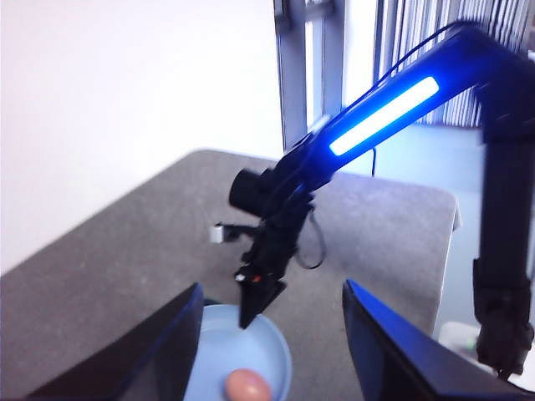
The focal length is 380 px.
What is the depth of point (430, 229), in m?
0.821
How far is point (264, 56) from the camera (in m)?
1.500
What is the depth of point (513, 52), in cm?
35.6
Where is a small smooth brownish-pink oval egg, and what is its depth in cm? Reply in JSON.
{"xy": [246, 384], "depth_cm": 50.3}
